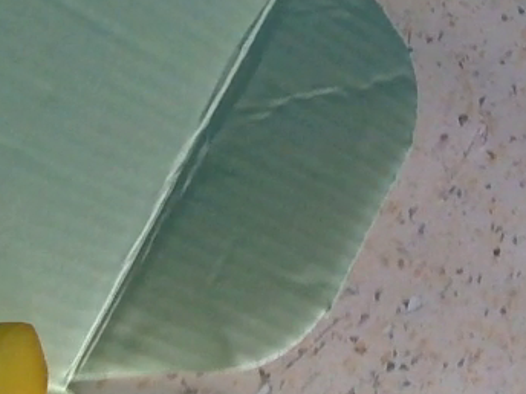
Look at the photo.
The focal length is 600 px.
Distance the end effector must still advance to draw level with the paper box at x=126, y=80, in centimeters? 3.1 cm
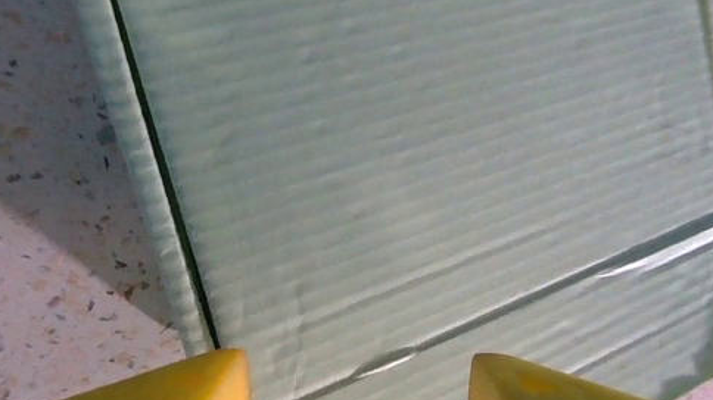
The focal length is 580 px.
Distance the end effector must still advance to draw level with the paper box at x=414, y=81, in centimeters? 4.7 cm
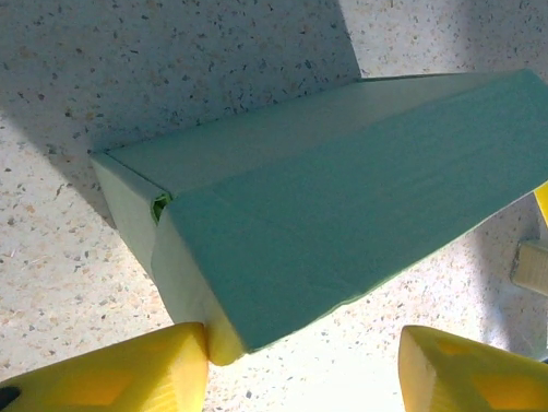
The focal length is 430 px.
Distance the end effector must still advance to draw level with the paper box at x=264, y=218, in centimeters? 1.4 cm
